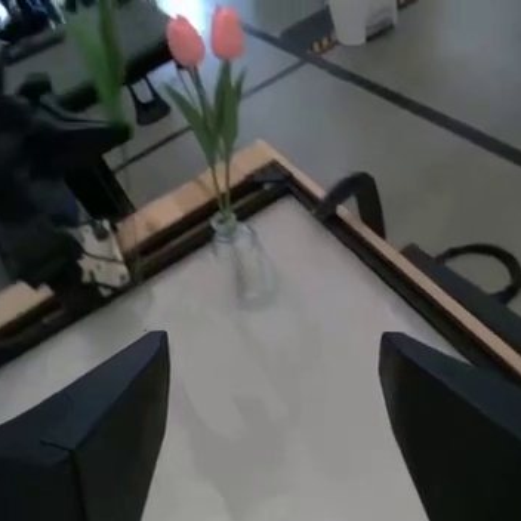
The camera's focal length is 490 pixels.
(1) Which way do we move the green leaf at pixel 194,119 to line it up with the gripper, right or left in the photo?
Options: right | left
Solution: right
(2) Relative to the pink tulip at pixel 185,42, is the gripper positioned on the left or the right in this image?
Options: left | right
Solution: right
